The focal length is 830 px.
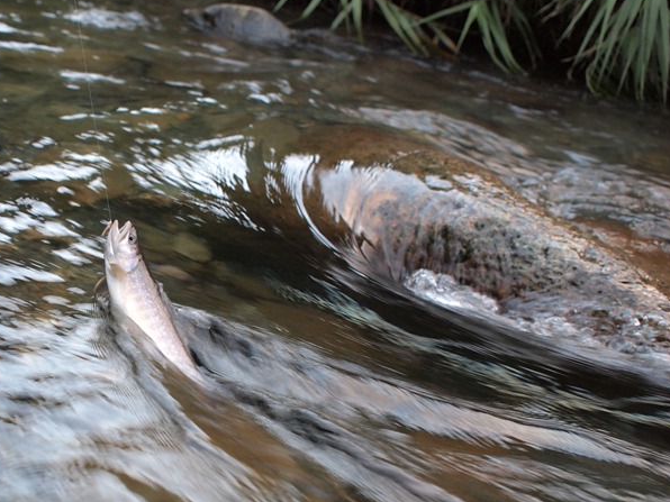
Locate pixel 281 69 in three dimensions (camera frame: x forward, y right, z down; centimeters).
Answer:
(642, -41, -141)

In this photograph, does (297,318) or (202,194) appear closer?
(297,318)

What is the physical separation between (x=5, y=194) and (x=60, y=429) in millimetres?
1655

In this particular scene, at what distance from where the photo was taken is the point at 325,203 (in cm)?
397

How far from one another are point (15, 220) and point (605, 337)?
7.66ft

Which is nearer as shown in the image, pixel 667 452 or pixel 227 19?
pixel 667 452

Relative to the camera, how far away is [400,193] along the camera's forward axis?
3.86 meters

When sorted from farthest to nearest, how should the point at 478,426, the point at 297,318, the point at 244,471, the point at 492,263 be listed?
1. the point at 492,263
2. the point at 297,318
3. the point at 478,426
4. the point at 244,471

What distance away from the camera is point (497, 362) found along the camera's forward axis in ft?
9.81

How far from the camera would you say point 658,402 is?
2865mm

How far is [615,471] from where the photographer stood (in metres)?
2.30

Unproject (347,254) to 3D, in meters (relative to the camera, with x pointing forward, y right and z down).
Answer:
(3.73, 0.06, 0.02)

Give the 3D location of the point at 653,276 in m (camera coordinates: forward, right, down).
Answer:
(3.55, 1.37, 0.11)

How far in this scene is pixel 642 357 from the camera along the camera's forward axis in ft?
10.4

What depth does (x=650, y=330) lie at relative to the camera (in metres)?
3.25

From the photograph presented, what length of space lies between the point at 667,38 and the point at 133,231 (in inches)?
191

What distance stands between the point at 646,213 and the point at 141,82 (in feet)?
10.7

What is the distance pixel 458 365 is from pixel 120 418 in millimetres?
1270

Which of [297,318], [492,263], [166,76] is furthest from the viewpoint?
[166,76]

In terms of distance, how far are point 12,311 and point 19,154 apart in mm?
1572

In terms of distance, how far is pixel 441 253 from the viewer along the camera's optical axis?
3664mm

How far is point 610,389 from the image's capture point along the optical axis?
2.95 m
